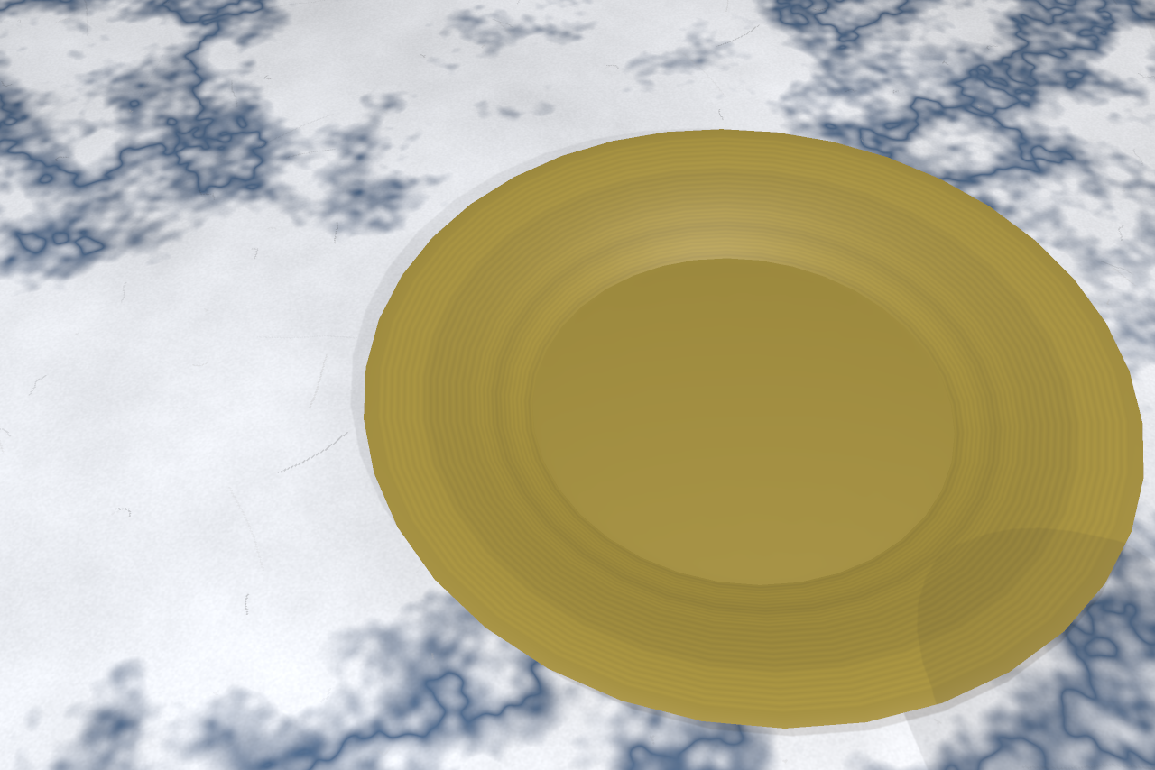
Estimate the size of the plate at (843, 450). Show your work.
True size ≈ 17.3 cm
Edges: (375, 331), (1133, 524)
Size in pixels = √((1133 - 375)² + (524 - 331)²) = 782 px
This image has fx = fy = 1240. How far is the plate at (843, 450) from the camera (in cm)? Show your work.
Depth = focal length × true size / size in pixels = 1240 × 17.3 / 782 = 27.4 cm
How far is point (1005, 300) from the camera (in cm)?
30.8
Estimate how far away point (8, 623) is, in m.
0.264
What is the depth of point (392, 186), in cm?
35.5
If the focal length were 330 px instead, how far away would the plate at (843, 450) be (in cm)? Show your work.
Depth = focal length × true size / size in pixels = 330 × 17.3 / 782 = 7.3 cm
